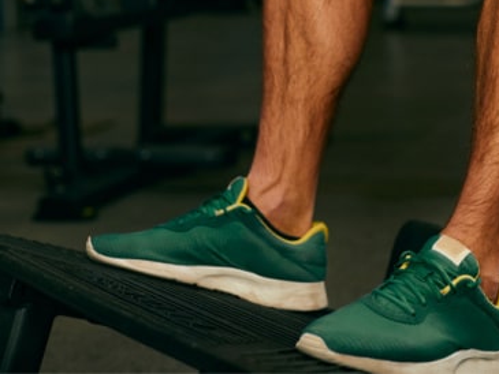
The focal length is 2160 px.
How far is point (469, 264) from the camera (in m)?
2.241
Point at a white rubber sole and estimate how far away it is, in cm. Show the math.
Pixel: (228, 283)
Edge pixels: (86, 253), (327, 302)
Size in pixels = √((327 - 86)² + (302 - 253)²) = 246 px
Physical size ≈ 28.0 cm
Depth = focal length × physical size / size in pixels = 2160 × 28.0 / 246 = 245.9 cm
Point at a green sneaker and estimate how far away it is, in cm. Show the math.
Pixel: (226, 254)
Edge pixels: (89, 238), (324, 268)
Size in pixels = √((324 - 89)² + (268 - 238)²) = 237 px
Physical size ≈ 27.0 cm
Depth = focal length × physical size / size in pixels = 2160 × 27.0 / 237 = 246.1 cm
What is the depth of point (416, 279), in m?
2.232
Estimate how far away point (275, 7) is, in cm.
257.2
